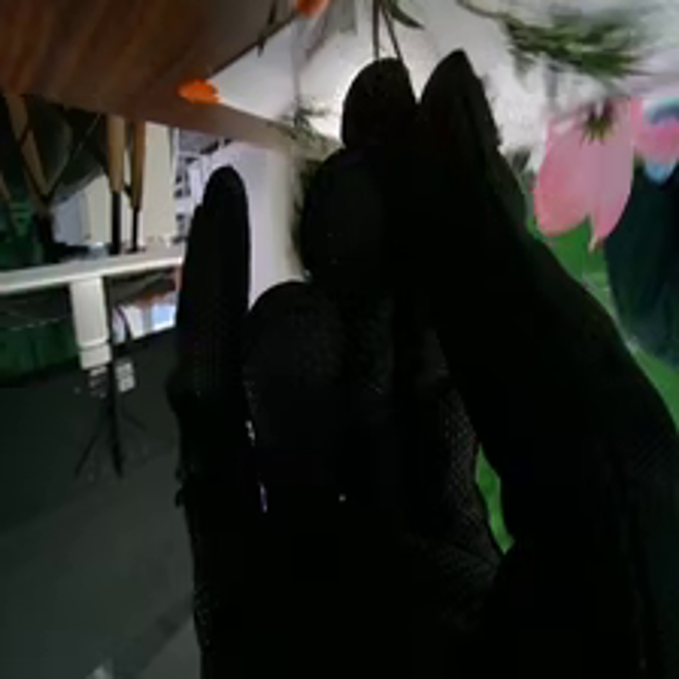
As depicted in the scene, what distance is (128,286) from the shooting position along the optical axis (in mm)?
641

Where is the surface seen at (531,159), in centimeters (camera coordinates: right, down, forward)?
(16.5, -8.8, 29.7)

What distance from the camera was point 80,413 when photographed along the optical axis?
596 millimetres

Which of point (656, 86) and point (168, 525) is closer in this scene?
point (656, 86)

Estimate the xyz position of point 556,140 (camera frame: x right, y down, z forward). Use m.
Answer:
(0.135, -0.070, 0.216)

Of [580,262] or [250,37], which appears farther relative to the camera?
[580,262]

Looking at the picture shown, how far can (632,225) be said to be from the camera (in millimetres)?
700

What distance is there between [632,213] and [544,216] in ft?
2.21

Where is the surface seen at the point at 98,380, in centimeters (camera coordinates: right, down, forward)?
(-44.4, 4.4, 61.7)

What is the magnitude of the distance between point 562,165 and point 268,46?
189 mm

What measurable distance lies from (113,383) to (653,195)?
1053mm

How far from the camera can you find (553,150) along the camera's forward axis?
0.22 meters

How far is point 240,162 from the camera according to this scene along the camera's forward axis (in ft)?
8.59

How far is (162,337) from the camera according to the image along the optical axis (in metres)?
0.71

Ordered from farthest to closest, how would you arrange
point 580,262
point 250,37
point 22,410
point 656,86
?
point 580,262, point 22,410, point 656,86, point 250,37

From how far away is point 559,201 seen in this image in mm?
213

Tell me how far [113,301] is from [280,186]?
6.716 ft

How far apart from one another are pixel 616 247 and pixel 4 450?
3.747ft

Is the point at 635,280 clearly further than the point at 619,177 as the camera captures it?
Yes

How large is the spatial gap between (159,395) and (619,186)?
0.74m

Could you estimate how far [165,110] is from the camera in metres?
0.14

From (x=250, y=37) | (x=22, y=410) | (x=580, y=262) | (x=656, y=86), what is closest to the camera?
(x=250, y=37)

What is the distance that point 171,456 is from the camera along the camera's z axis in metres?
0.71
